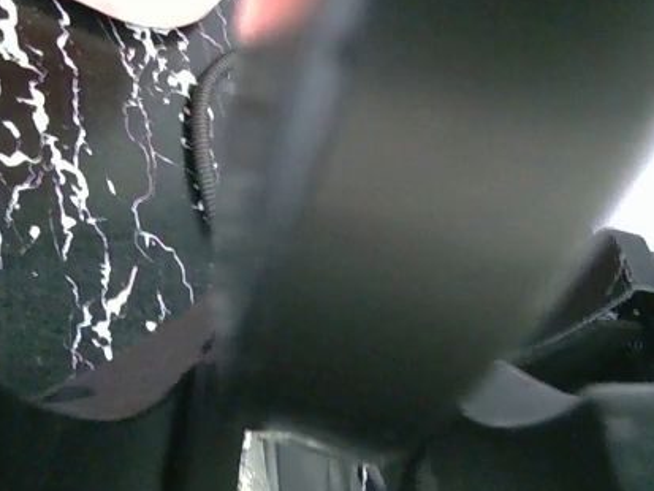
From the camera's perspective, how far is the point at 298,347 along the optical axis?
7.0 cm

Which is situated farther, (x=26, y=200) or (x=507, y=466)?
(x=26, y=200)

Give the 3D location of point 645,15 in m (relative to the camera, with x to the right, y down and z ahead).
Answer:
(0.023, -0.017, 0.044)

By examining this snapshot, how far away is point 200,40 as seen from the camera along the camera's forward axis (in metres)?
0.494

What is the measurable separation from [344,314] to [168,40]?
46.0 centimetres

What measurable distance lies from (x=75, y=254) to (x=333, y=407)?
337mm

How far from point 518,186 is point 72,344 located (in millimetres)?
353

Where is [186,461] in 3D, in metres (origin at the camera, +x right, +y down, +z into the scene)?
(-0.018, 0.028, 0.082)

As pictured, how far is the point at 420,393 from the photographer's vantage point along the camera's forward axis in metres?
0.072

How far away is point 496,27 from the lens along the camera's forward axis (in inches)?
1.79

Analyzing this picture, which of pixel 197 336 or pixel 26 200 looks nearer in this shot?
pixel 197 336

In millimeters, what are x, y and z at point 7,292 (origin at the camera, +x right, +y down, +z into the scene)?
(-180, 26, 345)

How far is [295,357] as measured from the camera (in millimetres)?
71

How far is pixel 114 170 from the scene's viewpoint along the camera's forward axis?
0.410 meters

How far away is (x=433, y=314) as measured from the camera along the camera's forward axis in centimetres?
6.3

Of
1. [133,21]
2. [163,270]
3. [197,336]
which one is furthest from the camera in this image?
[133,21]

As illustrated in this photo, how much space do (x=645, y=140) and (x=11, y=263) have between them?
1.198 ft

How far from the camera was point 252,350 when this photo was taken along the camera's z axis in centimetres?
7.3

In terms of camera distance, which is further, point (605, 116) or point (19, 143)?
point (19, 143)

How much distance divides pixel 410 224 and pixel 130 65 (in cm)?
43.6

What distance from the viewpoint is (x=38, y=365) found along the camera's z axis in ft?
1.130

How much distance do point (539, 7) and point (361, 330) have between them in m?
0.036

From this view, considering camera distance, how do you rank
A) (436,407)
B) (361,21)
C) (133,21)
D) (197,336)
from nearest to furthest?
(361,21) → (436,407) → (197,336) → (133,21)
